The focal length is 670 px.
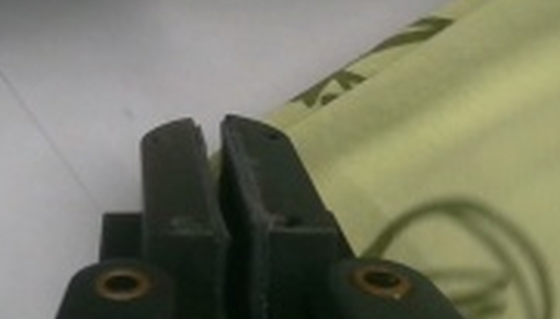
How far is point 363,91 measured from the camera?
0.118 metres

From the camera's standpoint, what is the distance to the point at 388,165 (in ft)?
0.373

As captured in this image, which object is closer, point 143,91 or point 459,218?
point 459,218

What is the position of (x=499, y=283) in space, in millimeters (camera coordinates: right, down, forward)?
(31, 18, 106)

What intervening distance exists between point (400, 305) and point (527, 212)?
48mm

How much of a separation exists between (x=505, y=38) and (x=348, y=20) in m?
0.028

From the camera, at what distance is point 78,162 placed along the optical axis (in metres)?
0.127

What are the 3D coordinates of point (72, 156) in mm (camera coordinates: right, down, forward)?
(-40, -1, 127)

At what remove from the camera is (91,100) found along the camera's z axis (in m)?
0.135

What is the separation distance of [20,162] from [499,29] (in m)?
0.093

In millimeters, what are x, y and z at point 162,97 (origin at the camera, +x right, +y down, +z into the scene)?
(-23, -12, 126)

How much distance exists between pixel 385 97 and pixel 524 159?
0.023 meters

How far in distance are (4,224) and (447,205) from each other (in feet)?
0.255

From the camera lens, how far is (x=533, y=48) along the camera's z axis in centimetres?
13.2

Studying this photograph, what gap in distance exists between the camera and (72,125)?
13.2cm

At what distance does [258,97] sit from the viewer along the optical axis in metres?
0.120

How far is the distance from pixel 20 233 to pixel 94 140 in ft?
0.077

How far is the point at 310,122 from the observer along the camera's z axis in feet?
0.375

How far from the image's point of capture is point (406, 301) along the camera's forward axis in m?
0.071
